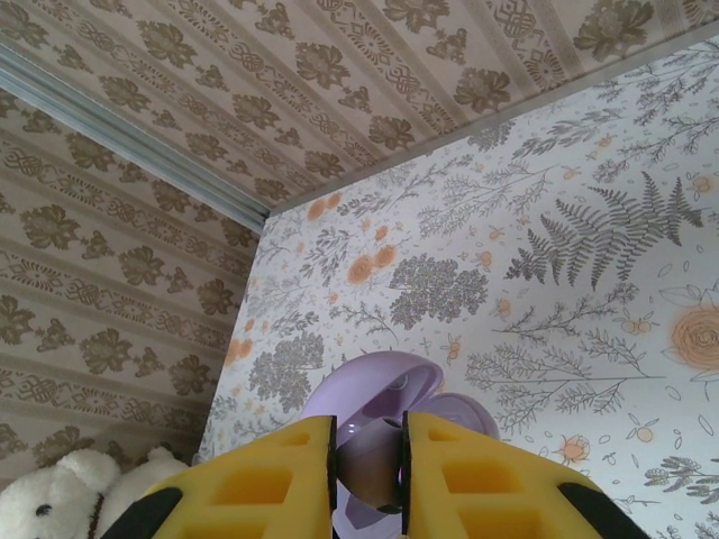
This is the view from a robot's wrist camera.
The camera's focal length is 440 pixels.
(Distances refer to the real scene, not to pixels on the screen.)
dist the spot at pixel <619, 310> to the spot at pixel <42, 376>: 68.8 centimetres
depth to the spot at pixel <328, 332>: 56.2 centimetres
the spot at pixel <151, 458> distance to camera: 64.0 centimetres
